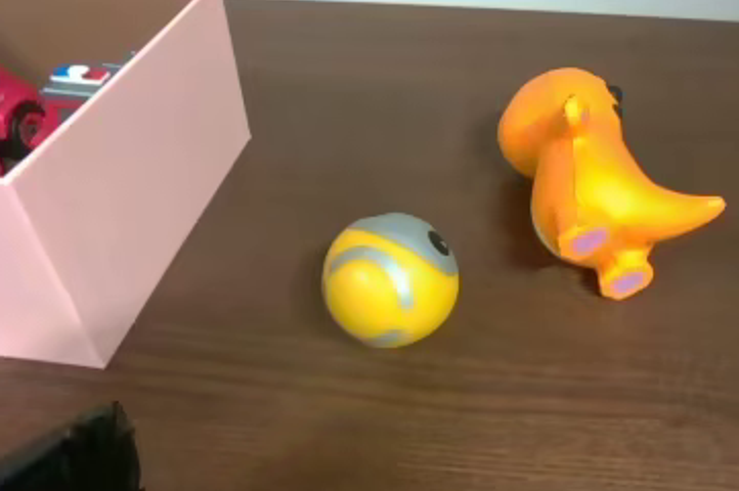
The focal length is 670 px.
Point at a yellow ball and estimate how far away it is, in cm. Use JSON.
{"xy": [392, 266], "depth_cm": 26.2}
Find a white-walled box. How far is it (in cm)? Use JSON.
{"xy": [5, 266], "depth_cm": 24.7}
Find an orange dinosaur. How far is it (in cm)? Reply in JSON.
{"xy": [600, 209], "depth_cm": 29.1}
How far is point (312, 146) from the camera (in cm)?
42.1
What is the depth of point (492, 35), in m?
0.56
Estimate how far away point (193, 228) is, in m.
0.36
